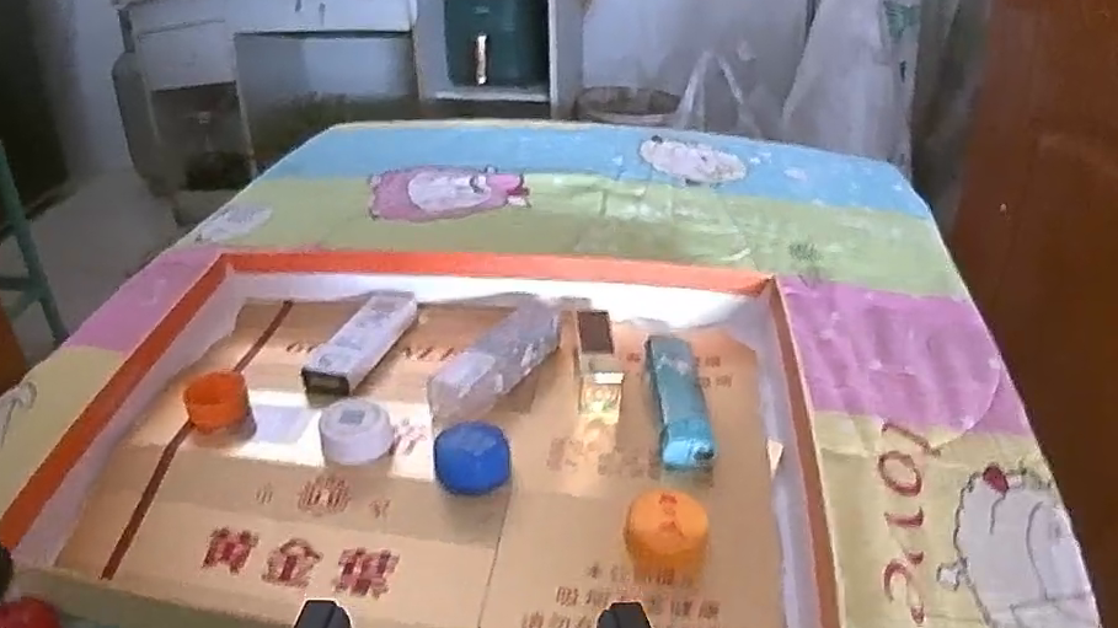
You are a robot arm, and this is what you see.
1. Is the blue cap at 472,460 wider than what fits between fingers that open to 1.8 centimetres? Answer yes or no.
yes
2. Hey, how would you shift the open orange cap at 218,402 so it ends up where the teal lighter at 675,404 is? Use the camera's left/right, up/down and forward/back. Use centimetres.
19.6 to the right, 0.2 down, 1.9 back
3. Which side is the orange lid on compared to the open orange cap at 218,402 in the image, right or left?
right
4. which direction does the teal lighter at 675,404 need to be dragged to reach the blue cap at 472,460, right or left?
left
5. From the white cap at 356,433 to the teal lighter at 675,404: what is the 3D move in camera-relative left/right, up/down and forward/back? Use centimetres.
12.9 to the right, 1.1 up, 0.9 forward
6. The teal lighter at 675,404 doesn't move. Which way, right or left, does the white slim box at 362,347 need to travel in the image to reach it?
right
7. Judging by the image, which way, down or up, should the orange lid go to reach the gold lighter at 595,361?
up
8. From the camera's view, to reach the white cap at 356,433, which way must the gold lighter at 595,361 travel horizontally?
left
